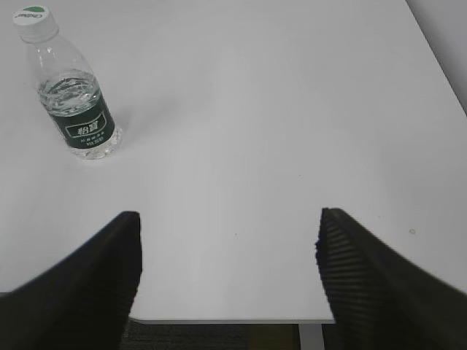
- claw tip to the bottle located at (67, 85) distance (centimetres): 30.1
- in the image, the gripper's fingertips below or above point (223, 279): above
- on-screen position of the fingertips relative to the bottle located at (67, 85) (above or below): below
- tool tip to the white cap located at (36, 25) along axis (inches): 9.1
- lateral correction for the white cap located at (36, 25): left
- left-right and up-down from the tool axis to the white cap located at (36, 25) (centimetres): left by 16.1, up by 5.2
